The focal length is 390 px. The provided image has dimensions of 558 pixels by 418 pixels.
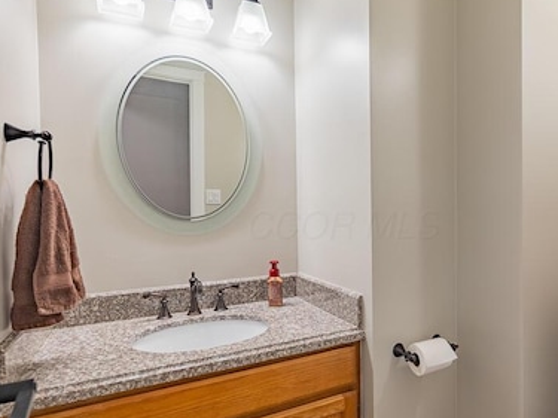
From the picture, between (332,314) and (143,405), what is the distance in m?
0.71

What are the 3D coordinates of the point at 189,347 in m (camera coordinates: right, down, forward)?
(-0.32, 0.52, 1.51)

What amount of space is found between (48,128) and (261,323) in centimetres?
105

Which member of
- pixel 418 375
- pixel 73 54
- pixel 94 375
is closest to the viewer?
pixel 94 375

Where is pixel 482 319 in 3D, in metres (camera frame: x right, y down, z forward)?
(0.74, 0.40, 1.28)

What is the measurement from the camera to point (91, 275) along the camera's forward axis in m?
1.60

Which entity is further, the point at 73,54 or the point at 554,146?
the point at 73,54

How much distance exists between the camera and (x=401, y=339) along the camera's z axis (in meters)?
1.31

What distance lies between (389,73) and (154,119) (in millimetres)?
955

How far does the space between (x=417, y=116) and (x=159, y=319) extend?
4.08 ft

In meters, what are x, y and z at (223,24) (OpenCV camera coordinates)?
(-0.22, -0.80, 1.79)

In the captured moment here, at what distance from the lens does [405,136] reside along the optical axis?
4.39ft

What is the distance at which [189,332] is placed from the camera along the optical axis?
1.54 m

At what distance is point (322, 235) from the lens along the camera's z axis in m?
1.64

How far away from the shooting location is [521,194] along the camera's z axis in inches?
45.4

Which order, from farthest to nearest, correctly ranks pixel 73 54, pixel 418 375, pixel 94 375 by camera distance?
pixel 73 54
pixel 418 375
pixel 94 375

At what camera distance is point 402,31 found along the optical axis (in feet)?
4.41

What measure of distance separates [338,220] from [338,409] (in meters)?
0.68

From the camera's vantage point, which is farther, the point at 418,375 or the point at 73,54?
the point at 73,54

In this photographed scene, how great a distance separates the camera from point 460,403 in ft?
4.53

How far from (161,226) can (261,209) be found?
0.42 m

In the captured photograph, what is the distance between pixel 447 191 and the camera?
1.40 metres

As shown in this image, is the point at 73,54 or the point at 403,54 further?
the point at 73,54
